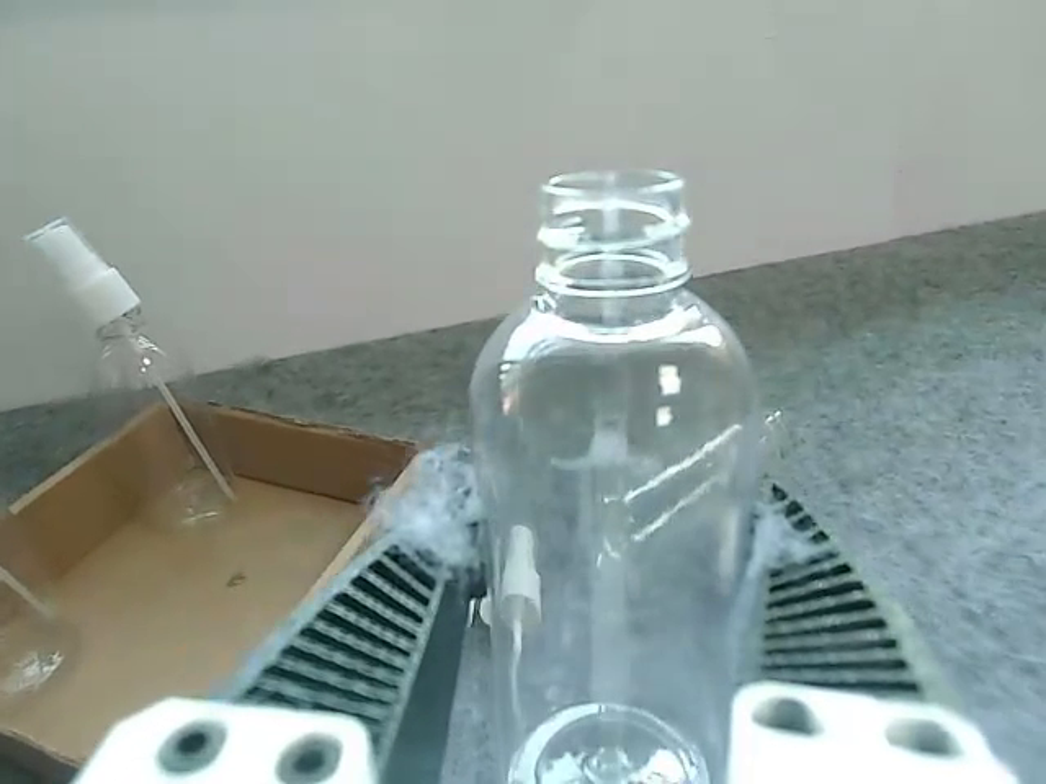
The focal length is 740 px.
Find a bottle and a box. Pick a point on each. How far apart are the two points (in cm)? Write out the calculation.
Bottle: at (136, 374), depth ~ 30.6 cm
Box: at (169, 605), depth ~ 30.4 cm
Difference in the image plane ~ 9.6 cm
Depth difference = 30.6 - 30.4 = 0.2 cm
Total distance = sqrt(difference in the image plane**2 + depth difference**2) = sqrt(9.6**2 + 0.2**2) = 9.6 cm
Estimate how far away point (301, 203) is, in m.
0.429
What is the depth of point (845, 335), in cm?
44.4
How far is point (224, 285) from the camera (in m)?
0.441
